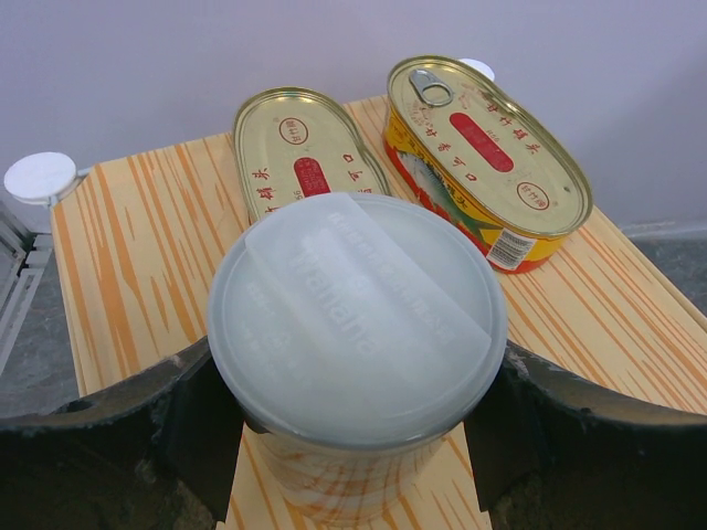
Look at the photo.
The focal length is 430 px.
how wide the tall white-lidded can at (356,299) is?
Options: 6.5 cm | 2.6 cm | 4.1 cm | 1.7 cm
6.5 cm
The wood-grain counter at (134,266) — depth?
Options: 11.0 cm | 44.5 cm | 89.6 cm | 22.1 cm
22.1 cm
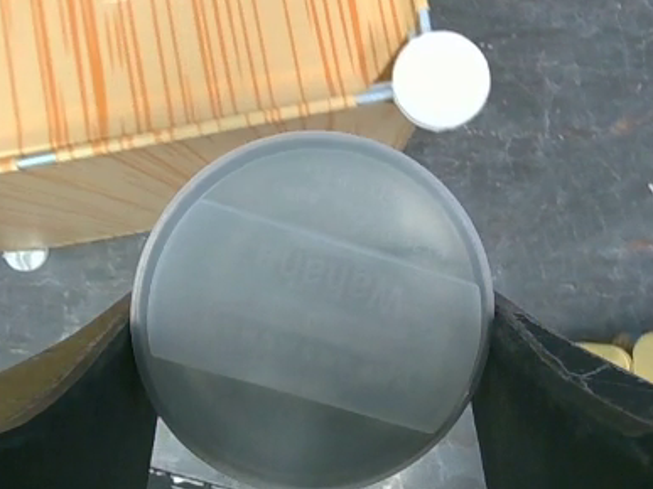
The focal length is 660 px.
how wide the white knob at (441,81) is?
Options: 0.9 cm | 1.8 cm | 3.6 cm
3.6 cm
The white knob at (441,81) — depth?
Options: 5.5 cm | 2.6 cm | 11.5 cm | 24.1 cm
24.1 cm
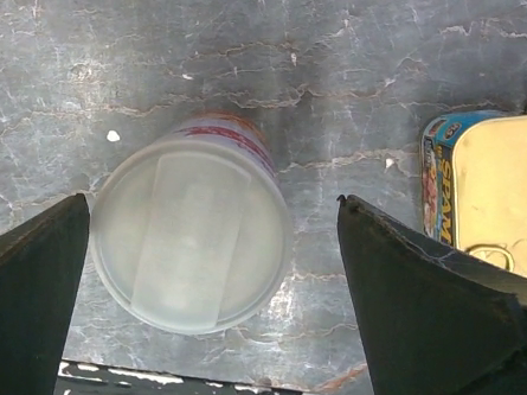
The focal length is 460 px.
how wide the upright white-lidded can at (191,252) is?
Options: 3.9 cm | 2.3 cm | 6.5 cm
6.5 cm
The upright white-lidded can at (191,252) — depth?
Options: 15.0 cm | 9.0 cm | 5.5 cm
15.0 cm
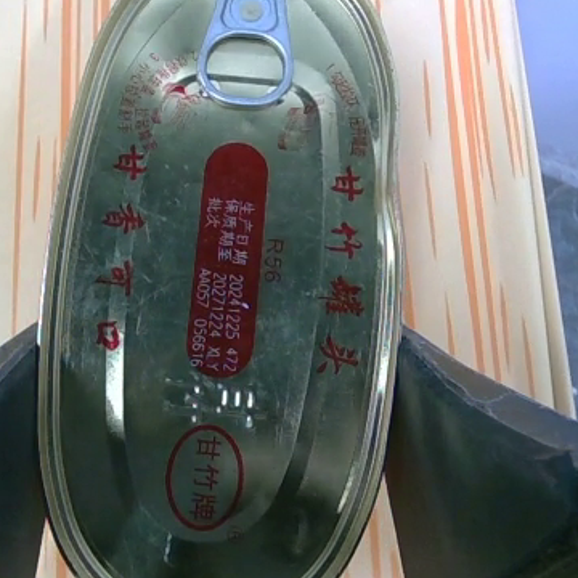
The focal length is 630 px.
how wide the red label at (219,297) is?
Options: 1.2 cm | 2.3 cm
1.2 cm
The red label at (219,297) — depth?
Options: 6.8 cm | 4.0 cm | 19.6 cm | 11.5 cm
11.5 cm
